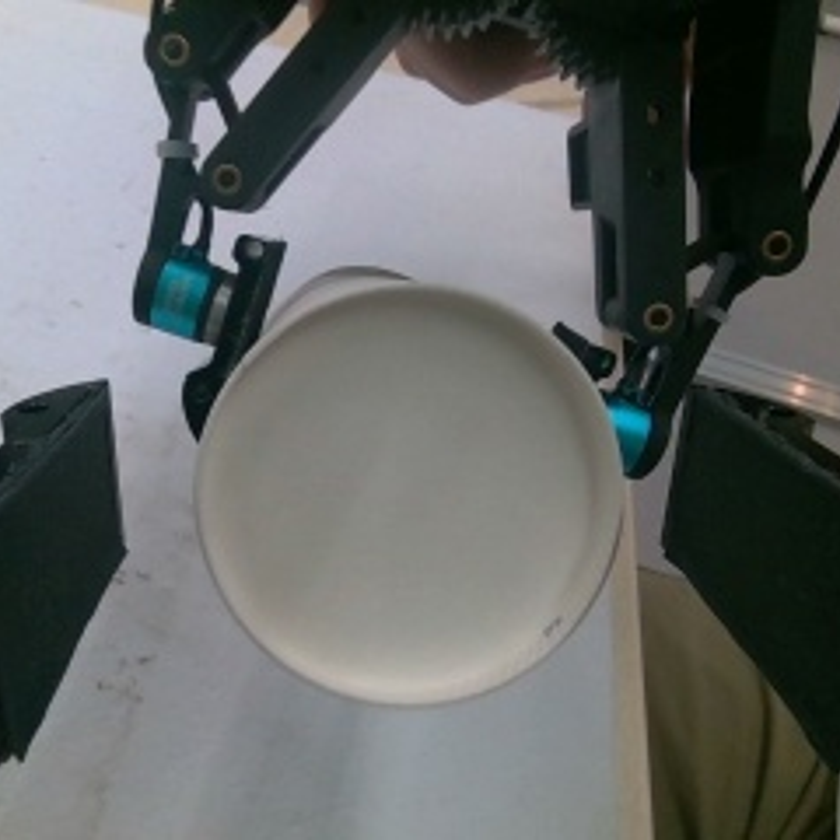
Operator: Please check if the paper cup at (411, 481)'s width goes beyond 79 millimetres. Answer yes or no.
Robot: No
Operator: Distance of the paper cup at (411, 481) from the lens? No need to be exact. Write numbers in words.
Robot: Ninety-eight millimetres
